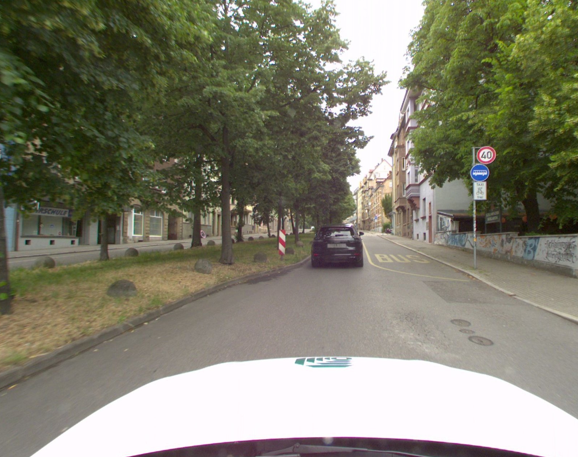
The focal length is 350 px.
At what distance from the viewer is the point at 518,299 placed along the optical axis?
7149 mm

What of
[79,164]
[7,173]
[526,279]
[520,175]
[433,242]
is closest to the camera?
[7,173]

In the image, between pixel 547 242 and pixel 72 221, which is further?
pixel 547 242

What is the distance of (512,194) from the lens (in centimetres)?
1693

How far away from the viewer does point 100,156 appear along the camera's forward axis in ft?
23.3

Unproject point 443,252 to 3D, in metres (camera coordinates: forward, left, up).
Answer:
(18.29, -8.43, -1.29)

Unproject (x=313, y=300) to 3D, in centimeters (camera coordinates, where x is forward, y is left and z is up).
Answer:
(730, -55, -149)

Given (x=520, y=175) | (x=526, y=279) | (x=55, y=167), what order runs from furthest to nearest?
(x=520, y=175) > (x=526, y=279) > (x=55, y=167)

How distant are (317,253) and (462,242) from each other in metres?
11.9

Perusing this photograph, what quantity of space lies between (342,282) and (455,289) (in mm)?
2893

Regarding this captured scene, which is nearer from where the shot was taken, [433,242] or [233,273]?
[233,273]

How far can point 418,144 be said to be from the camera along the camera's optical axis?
15.0 meters

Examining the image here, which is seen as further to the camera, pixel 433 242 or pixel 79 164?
pixel 433 242

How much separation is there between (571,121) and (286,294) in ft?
26.4

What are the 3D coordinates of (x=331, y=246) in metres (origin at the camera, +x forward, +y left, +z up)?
(12.27, -1.58, -0.61)

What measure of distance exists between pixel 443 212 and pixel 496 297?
1887 centimetres

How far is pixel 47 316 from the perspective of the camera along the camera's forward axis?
5.25 metres

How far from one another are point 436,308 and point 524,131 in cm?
830

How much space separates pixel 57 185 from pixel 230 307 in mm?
3600

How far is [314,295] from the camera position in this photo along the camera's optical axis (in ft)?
25.6

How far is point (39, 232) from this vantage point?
2351cm

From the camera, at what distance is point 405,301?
7.02 metres

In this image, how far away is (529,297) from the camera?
7.35m
